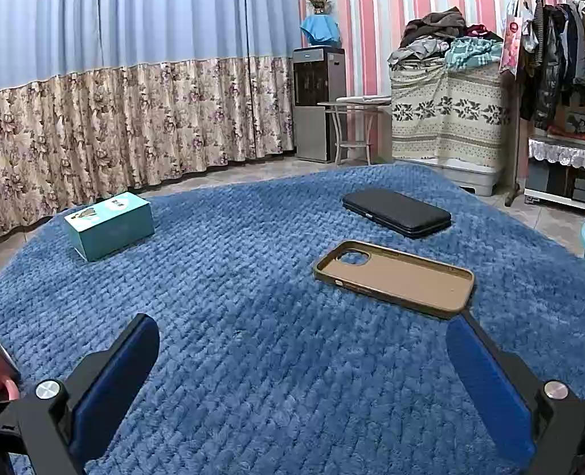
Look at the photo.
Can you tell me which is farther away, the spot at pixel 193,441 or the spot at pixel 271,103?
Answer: The spot at pixel 271,103, I'd say.
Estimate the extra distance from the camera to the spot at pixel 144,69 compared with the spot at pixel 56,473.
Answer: Looks like 213 centimeters.
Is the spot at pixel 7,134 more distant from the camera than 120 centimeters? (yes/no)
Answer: Yes
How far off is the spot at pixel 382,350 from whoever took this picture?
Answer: Around 24 centimeters.
